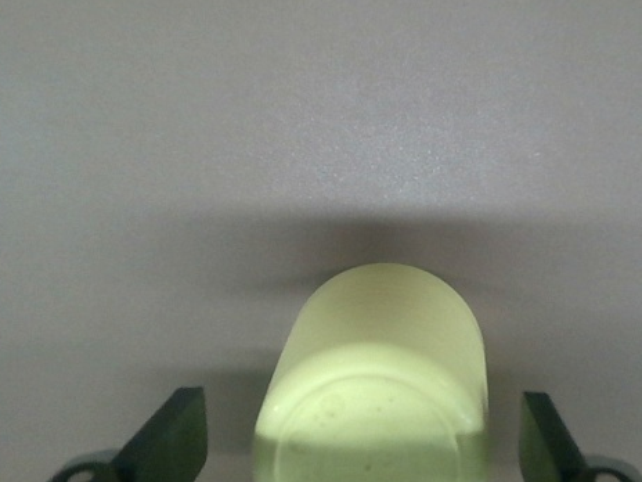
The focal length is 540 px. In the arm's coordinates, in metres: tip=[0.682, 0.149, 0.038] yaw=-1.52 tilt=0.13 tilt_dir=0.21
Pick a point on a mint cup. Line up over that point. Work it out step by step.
Mint cup: at (370, 439)
Where the gripper would land: (368, 405)
Offset right in the image ≈ 0.003 m
Offset up in the image ≈ 0.007 m (as if seen from straight overhead; perspective puts the point's pixel below the landing spot)
Image right, in the arm's axes = (cos(yaw), sin(yaw)) = (cos(-1.52), sin(-1.52)) = (0.051, -0.999)
Image up, in the arm's axes = (-sin(yaw), cos(yaw)) = (0.999, 0.051)
Move = offset right * image right + offset up * image up = 0.003 * (0.051, -0.999) + 0.007 * (0.999, 0.051) = (0.007, -0.003) m
Goal = tip + move = (0.682, 0.149) + (0.007, -0.003) = (0.689, 0.146) m
Distance to move = sqrt(0.007^2 + (-0.003)^2) = 0.008 m
Lined up already (within 0.02 m)? 0.008 < 0.02, so yes
